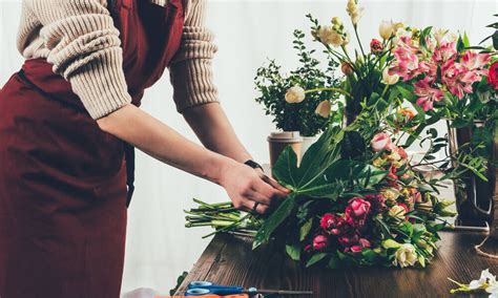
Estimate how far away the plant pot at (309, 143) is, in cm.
181.9
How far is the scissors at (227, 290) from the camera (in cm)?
105.6
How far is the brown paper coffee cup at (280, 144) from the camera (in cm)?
176.9
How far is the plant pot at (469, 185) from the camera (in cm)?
146.3
